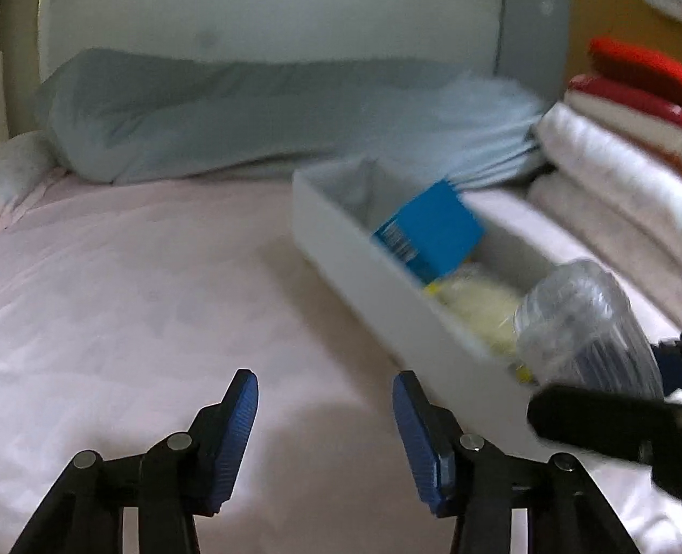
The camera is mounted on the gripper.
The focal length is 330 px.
Q1. I want to know how far the grey pillow at x=237, y=114 is from the camera. [millimeters] A rough figure will do. Just the number.
A1. 506

Q2. Which is farther from the spot the photo was taken from, point x=81, y=257 or point x=190, y=353?
A2. point x=81, y=257

Q3. Where along the depth axis is the pink sheet at x=130, y=330, counting from the camera in millimeters? A rough figure will do. Just the number.
A3. 254

Q4. Which of point x=116, y=427 and point x=224, y=242 is the camera farther from?
A4. point x=224, y=242

Q5. How far is the white bin at x=350, y=249 from me, looking through this camera in millimeters? A rough figure will do. Just the number.
A5. 227

